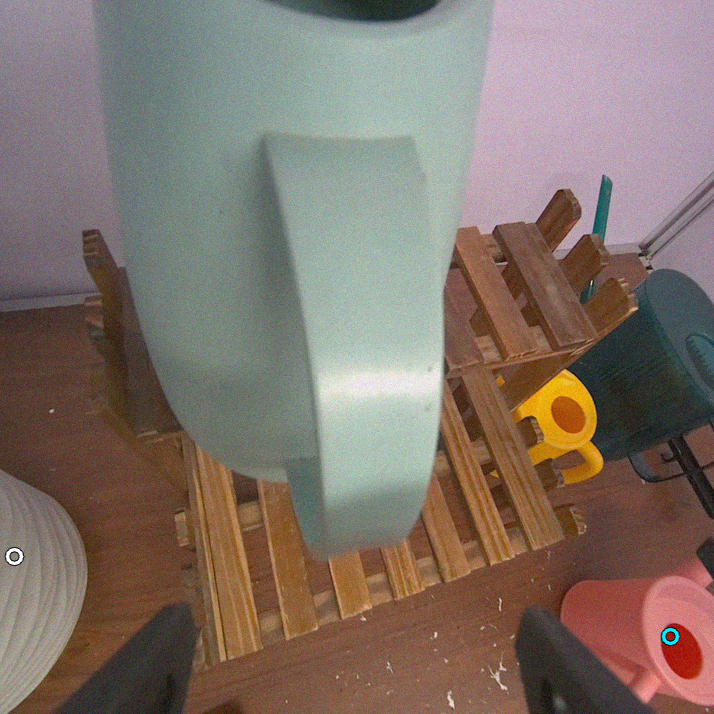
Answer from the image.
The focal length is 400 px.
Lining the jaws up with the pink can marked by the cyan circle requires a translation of 29cm to the right and 27cm down.
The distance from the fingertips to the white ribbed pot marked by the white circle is 30cm.
